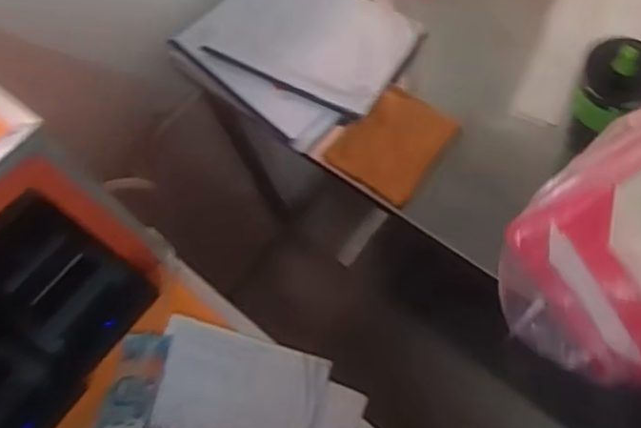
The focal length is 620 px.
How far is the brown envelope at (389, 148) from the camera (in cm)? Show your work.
Edge pixels: (422, 100), (360, 188)
Actual span ≈ 15.3 cm
Span in pixels = √((422 − 360)² + (188 − 100)²) = 108 px
Depth = focal length × actual span / span in pixels = 620 × 15.3 / 108 = 87.8 cm
